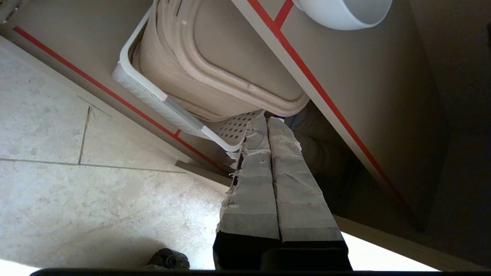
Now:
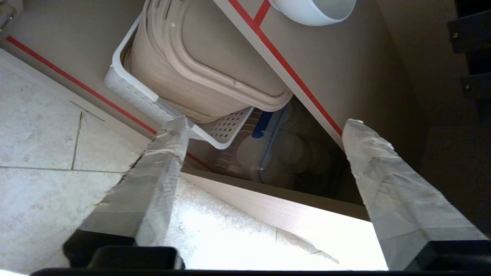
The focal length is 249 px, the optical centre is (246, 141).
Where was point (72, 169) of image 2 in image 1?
[79, 164]
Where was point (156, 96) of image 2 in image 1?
[165, 96]
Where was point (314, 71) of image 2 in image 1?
[336, 77]
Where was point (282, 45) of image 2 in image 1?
[304, 49]
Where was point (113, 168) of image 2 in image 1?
[121, 164]
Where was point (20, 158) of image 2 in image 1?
[28, 152]
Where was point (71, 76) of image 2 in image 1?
[79, 70]
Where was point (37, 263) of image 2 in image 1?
[43, 256]
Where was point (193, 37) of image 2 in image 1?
[206, 36]
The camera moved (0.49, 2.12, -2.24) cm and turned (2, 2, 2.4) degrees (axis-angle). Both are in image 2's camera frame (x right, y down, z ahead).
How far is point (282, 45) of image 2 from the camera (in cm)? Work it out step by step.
Same point in image 1: (304, 49)
Lens distortion: small
With the camera's turn undone = (304, 49) rotated by (-2, -2, -2.4) degrees = (291, 57)
Shift in y = 57 − 45 = 12 px
Pixels from centre = 57 − 141 = -84 px
Depth = (focal length × move down − pixels from centre × move ahead) / shift = (249 × 2.12 − (-84) × (-2.24)) / 12 = (527.88 − 188.16) / 12 = 339.72 / 12 = 28.3 cm
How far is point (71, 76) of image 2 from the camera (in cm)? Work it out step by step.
Same point in image 1: (79, 70)
Lens distortion: small
With the camera's turn undone = (79, 70) rotated by (-2, -2, -2.4) degrees = (65, 85)
Shift in y = 85 − 76 = 9 px, too small to triangulate
Depth by eye ≈ 48.6 cm
